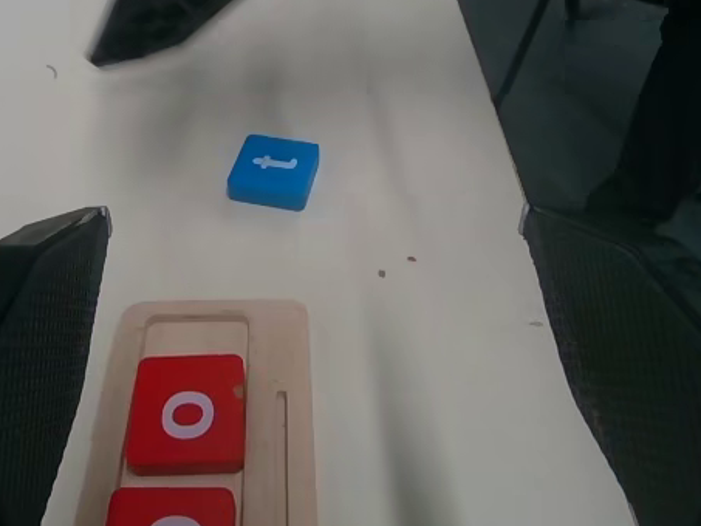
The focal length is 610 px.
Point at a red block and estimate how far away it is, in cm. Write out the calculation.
Position in the image: (186, 407)
Endpoints: (184, 356), (184, 474)
Apparent size = 474 - 356 = 118 px
Real size: about 3.2 cm
Distance from the camera = focal length * real size / apparent size = 610 * 3.2 / 118 = 16.5 cm
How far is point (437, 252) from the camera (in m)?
0.21
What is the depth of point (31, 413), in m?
0.07
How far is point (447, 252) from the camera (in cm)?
21.5
